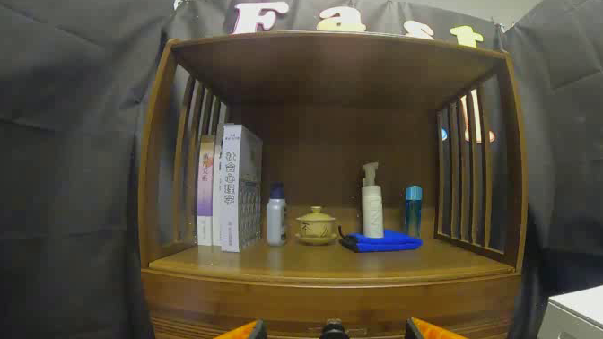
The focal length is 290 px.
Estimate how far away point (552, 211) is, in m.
0.943
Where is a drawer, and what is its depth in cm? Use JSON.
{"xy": [564, 337], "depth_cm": 38.2}
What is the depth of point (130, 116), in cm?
84.0
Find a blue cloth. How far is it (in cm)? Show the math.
Pixel: (397, 240)
Edges: (342, 243), (419, 238)
Apparent size = √((419 - 342)² + (243 - 238)²) = 77 px
Real size ≈ 14.8 cm
Distance from the camera = focal length · real size / apparent size = 290 · 14.8 / 77 = 55.7 cm
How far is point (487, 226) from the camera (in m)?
0.460
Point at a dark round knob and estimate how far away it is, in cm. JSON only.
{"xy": [333, 334], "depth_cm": 29.5}
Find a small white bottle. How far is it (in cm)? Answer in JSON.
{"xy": [277, 204], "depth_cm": 55.3}
